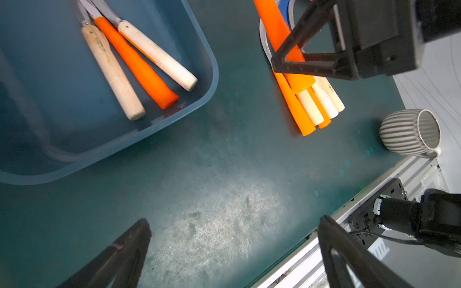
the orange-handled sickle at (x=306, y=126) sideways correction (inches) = 6 to the right
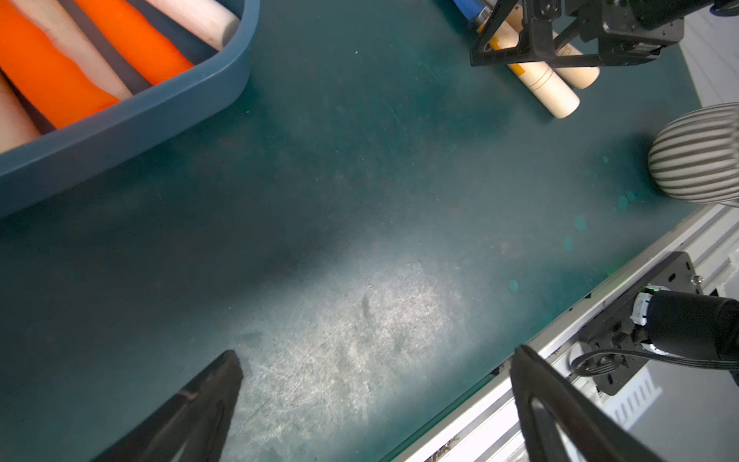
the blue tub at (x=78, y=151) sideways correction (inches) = 5 to the left
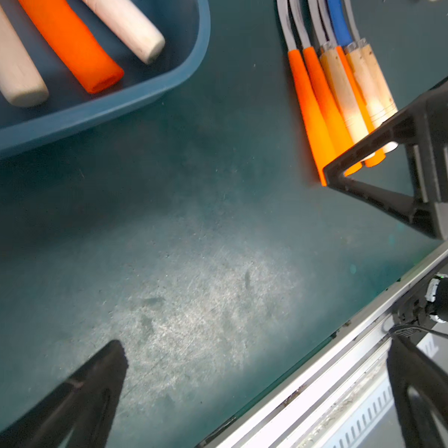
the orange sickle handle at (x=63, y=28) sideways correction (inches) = 5 to the left
